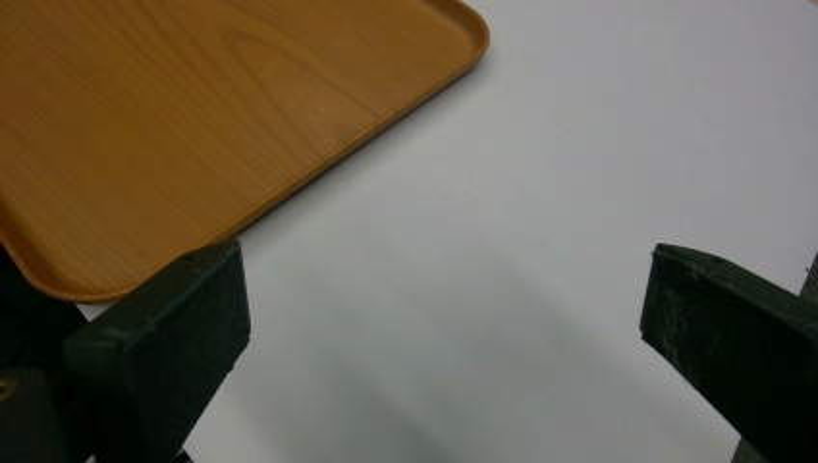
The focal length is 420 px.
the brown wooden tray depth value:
0.206 meters
